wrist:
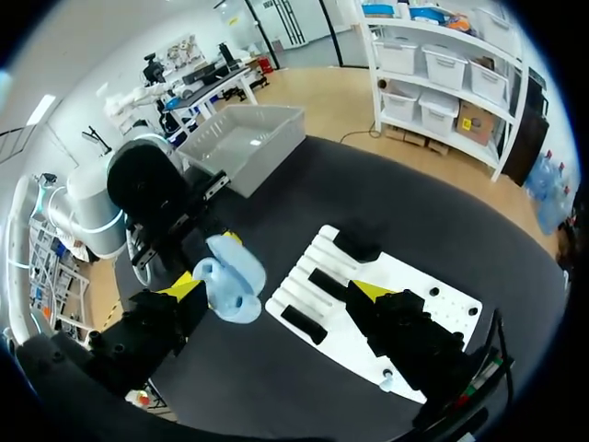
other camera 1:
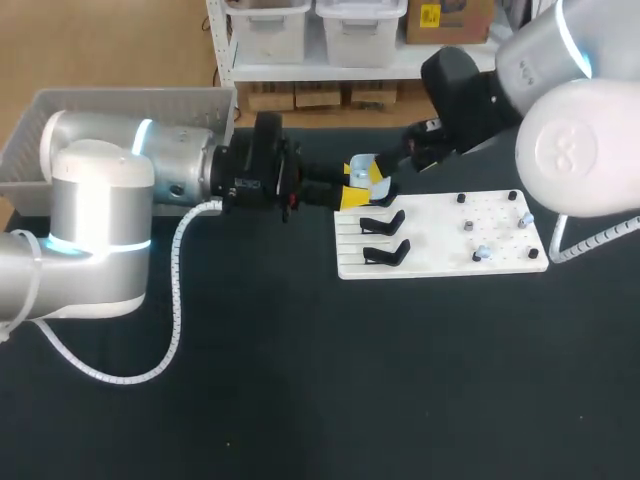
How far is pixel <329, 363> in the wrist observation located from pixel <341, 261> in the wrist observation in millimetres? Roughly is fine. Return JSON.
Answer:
{"value_mm": 144}
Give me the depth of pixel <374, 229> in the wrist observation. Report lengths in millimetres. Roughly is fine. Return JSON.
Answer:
{"value_mm": 274}
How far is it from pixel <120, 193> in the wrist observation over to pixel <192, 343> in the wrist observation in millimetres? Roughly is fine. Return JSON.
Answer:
{"value_mm": 279}
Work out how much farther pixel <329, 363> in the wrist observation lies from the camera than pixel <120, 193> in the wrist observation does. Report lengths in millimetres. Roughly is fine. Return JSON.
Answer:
{"value_mm": 66}
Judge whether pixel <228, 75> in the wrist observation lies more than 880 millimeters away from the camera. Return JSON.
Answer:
{"value": true}
